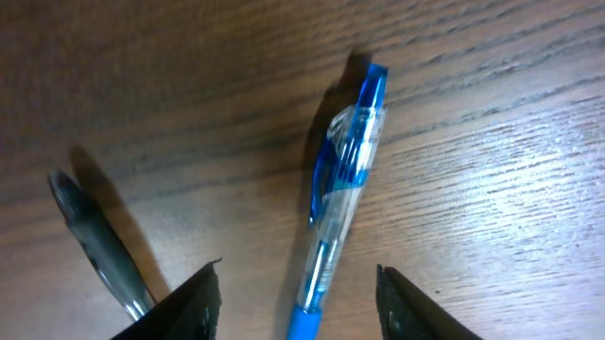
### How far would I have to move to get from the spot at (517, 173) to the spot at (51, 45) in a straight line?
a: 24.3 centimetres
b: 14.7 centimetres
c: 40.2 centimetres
b

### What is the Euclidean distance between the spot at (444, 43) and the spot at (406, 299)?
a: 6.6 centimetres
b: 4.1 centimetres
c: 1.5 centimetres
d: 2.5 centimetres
a

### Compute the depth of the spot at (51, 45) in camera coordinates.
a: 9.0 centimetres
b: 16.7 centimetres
a

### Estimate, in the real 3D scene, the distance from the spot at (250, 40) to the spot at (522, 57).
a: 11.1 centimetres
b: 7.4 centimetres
b

